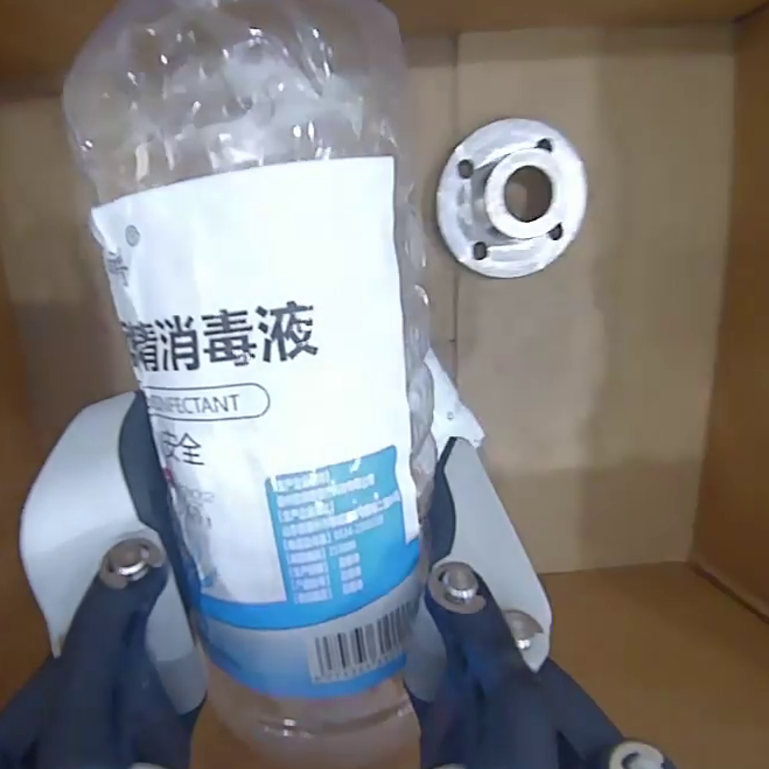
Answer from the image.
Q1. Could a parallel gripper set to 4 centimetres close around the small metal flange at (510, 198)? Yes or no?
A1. No

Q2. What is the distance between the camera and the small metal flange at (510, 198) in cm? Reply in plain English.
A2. Depth: 21 centimetres.

